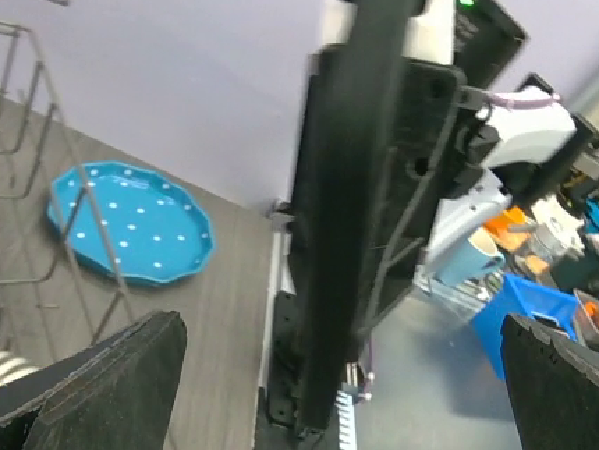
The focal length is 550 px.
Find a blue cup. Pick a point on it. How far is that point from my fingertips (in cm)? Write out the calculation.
Where the fingertips would meet: at (341, 319), depth ≈ 14.9 cm
Blue cup: at (478, 257), depth ≈ 97.7 cm
Forward = object depth - fingertip depth = 97.7 - 14.9 = 82.8 cm
Right of the fingertips ≈ 22.6 cm
Down from the fingertips ≈ -1.0 cm
Distance = sqrt(forward^2 + right^2 + down^2) = sqrt(82.8^2 + 22.6^2 + (-1.0)^2) = 85.8 cm
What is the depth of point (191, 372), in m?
0.583
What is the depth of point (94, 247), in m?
0.605
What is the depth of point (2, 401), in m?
0.082
